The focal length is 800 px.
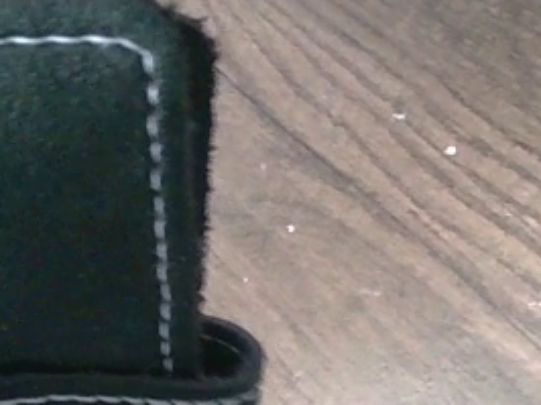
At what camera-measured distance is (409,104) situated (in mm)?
307

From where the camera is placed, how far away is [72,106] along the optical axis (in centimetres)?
6.1

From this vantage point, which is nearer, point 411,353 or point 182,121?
point 182,121

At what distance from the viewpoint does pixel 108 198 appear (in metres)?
0.066

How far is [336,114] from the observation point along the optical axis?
32.3 cm

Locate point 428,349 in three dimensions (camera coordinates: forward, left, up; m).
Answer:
(0.288, -0.058, -0.054)

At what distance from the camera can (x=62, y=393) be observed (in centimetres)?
7.3

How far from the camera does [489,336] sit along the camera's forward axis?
0.277 metres

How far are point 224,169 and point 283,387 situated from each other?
0.097 metres

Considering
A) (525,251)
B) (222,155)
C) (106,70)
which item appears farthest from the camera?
(222,155)

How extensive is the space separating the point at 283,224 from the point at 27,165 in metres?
0.266

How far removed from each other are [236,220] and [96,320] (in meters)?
0.269

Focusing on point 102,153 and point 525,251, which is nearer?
point 102,153

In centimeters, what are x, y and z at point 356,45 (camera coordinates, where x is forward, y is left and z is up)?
(32.4, -3.5, 6.3)

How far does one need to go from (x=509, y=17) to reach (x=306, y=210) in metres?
0.107

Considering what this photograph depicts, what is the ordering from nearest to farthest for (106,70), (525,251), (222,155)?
(106,70) < (525,251) < (222,155)

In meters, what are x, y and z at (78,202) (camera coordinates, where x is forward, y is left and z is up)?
(0.066, 0.016, 0.000)

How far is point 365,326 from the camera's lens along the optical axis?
0.991 ft

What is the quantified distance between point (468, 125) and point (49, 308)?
0.244 metres

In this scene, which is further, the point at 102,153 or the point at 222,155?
the point at 222,155

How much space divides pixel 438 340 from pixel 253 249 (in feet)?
0.292

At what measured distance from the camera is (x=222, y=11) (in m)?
0.362

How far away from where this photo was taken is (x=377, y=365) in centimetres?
29.7
